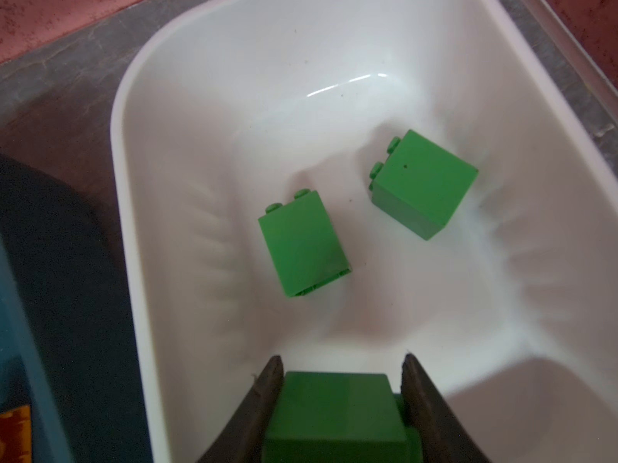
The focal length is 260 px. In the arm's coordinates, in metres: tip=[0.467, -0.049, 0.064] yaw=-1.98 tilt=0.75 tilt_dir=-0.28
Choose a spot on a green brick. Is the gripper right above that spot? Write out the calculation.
Green brick: pixel (337, 413)
Where the gripper would land: (335, 373)
Offset right in the image ≈ 0.003 m
Offset up in the image ≈ -0.004 m
Image right, in the arm's axes = (cos(yaw), sin(yaw)) = (cos(-1.98), sin(-1.98)) = (-0.398, -0.917)
Image up, in the arm's axes = (-sin(yaw), cos(yaw)) = (0.917, -0.398)
Move = offset right · image right + offset up · image up = 0.003 · (-0.398, -0.917) + (-0.004) · (0.917, -0.398) = (-0.005, -0.001) m
Target = tip + move = (0.467, -0.049) + (-0.005, -0.001) = (0.462, -0.050) m
Length of the move = √((-0.005)² + (-0.001)²) = 0.005 m
Lined up (within 0.02 m)? 0.005 < 0.02, so yes
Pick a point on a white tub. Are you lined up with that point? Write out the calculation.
White tub: pixel (180, 120)
Where the gripper would land: (335, 373)
Offset right in the image ≈ -0.079 m
Offset up in the image ≈ 0.106 m
Image right, in the arm's axes = (cos(yaw), sin(yaw)) = (cos(-1.98), sin(-1.98)) = (-0.398, -0.917)
Image up, in the arm's axes = (-sin(yaw), cos(yaw)) = (0.917, -0.398)
Move = offset right · image right + offset up · image up = -0.079 · (-0.398, -0.917) + 0.106 · (0.917, -0.398) = (0.129, 0.030) m
Target = tip + move = (0.467, -0.049) + (0.129, 0.030) = (0.596, -0.019) m
Length of the move = √(0.129² + 0.030²) = 0.132 m
Lined up (within 0.02 m)? 0.132 ≥ 0.02, so no
